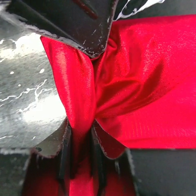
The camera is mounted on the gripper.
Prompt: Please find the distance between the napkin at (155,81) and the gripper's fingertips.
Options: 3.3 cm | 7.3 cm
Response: 7.3 cm

